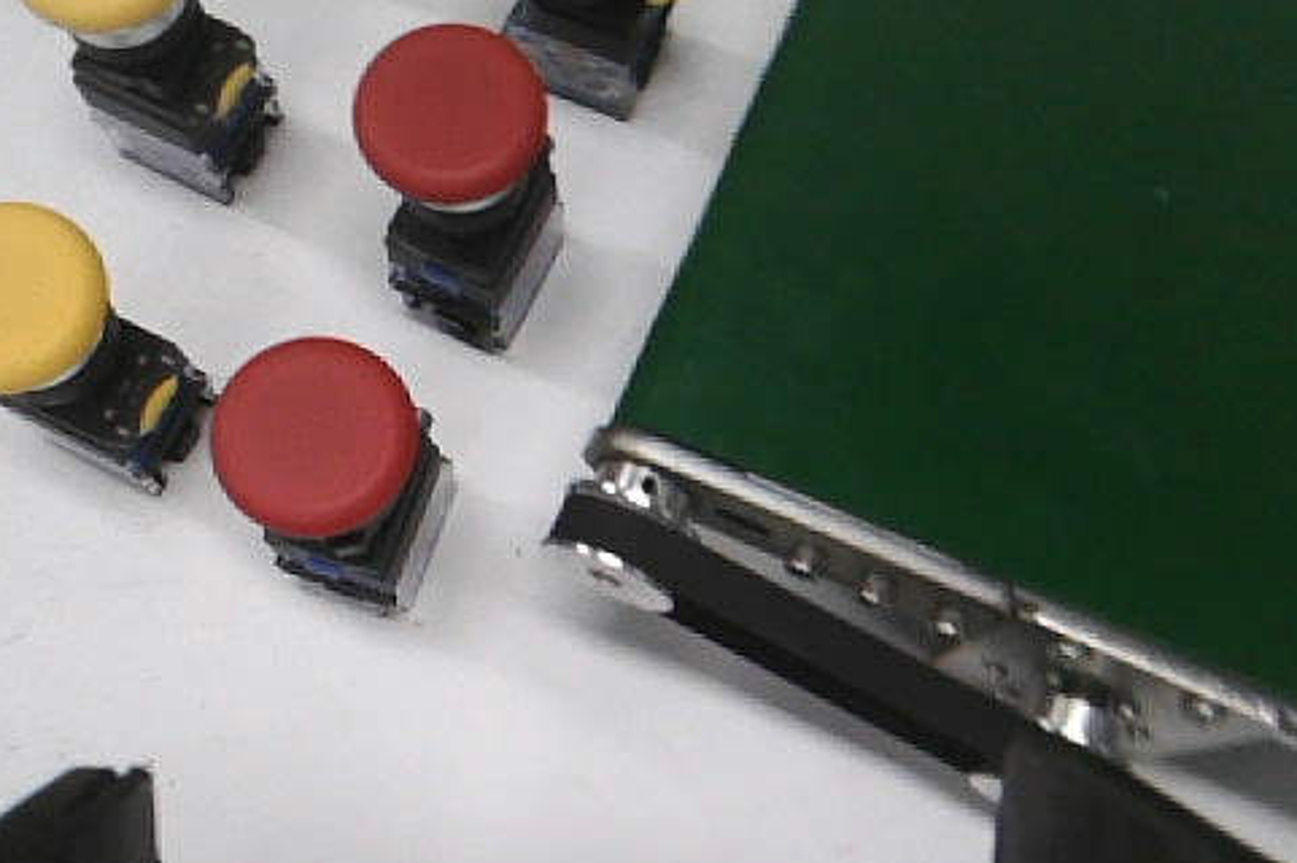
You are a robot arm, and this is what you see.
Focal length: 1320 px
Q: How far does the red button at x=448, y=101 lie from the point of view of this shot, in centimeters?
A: roughly 26.1 cm
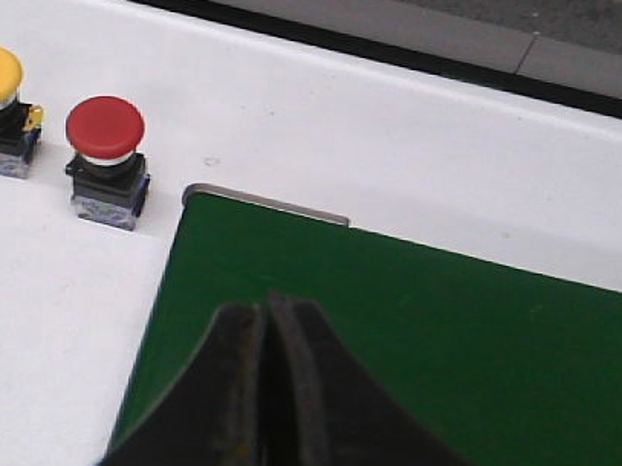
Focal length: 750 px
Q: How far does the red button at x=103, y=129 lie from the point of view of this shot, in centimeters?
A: roughly 36.6 cm
